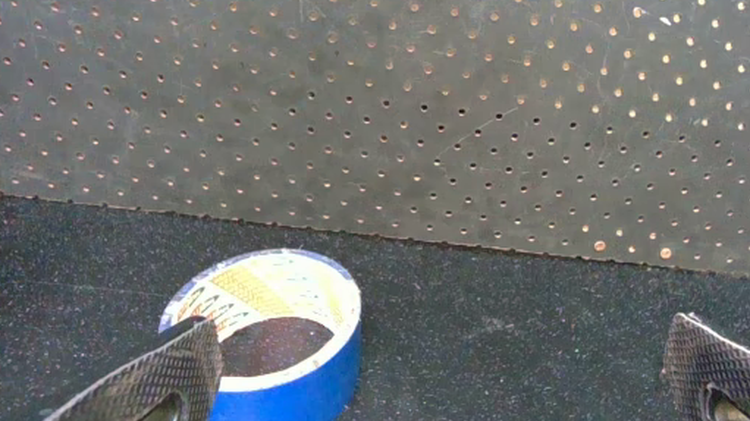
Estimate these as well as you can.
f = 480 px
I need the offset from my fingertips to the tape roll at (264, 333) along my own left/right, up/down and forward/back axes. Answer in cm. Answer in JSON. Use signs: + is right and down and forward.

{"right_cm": -10.7, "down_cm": 13.7, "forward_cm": 12.5}

